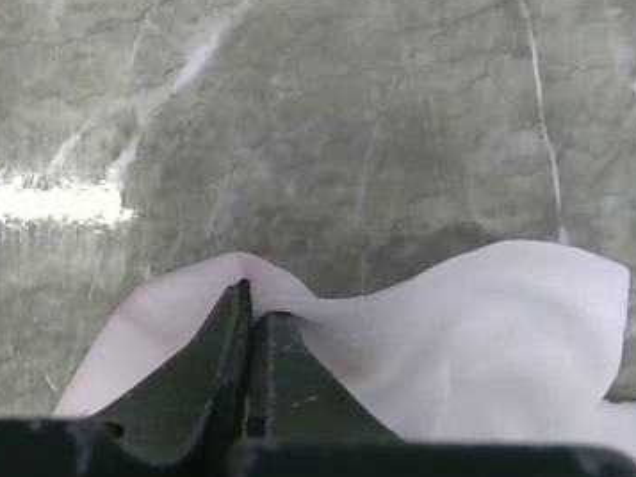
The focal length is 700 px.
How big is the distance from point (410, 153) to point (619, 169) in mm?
71

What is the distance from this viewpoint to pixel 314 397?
0.088 meters

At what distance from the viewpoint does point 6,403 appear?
19.5 cm

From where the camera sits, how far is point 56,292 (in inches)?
7.72

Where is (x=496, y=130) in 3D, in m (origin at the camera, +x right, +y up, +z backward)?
(0.056, 0.034, -0.220)

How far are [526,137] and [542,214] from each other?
25mm

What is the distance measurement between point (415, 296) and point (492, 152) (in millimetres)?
52

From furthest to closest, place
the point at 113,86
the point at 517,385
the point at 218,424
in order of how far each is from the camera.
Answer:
the point at 517,385 > the point at 113,86 > the point at 218,424

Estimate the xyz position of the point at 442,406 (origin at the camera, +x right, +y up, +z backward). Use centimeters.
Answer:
(3.7, -5.1, -21.3)

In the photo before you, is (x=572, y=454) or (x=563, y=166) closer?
(x=572, y=454)

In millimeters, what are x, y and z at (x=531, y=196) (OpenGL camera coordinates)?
(68, 13, -224)

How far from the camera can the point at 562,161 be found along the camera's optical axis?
225 mm

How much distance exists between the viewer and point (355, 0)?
20.9 centimetres

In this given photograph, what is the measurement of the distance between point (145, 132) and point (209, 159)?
0.065ft

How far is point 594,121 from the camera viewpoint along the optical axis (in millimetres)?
227

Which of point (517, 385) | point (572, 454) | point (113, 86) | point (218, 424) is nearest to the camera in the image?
point (572, 454)

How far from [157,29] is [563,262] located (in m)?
0.143

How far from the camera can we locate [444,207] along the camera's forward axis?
0.218 metres

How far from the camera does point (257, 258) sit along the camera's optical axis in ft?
0.678

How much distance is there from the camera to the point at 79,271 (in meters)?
0.197

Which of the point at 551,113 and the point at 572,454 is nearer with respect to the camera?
the point at 572,454
